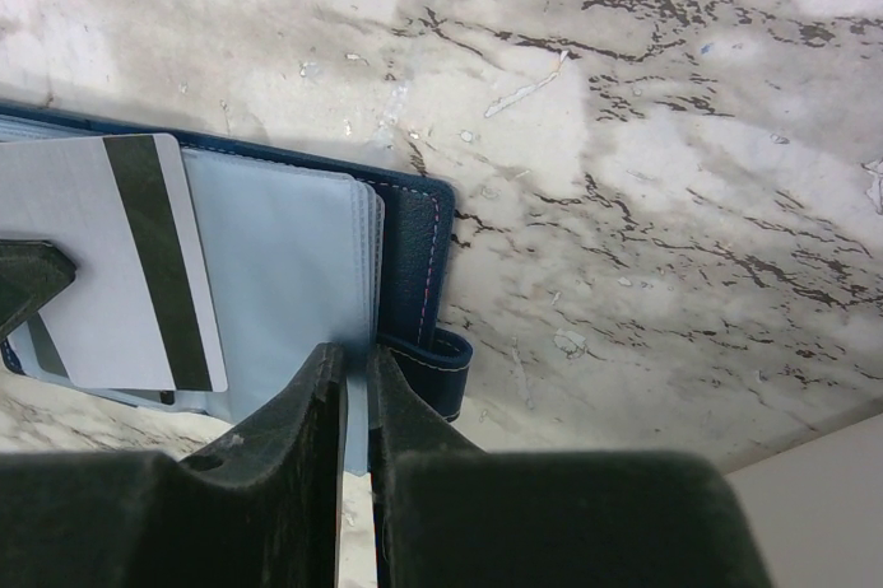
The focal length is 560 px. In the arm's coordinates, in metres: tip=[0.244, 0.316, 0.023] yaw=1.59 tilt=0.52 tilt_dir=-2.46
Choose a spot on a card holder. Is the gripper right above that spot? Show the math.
Card holder: pixel (431, 351)
Spot straight below the gripper: (371, 333)
Error right in the picture ≈ 0.019 m
Error up in the picture ≈ 0.002 m
Picture right, in the arm's axes = (cos(yaw), sin(yaw)) = (cos(1.59), sin(1.59)) = (-0.019, 1.000)
Picture up, in the arm's axes = (-sin(yaw), cos(yaw)) = (-1.000, -0.019)
Move = error right * picture right + error up * picture up = 0.019 * (-0.019, 1.000) + 0.002 * (-1.000, -0.019) = (-0.002, 0.019) m
Target = tip + move = (0.244, 0.316) + (-0.002, 0.019) = (0.242, 0.335) m
Length of the move = sqrt((-0.002)^2 + 0.019^2) = 0.019 m
Lined up (within 0.02 m)? 0.019 < 0.02, so yes
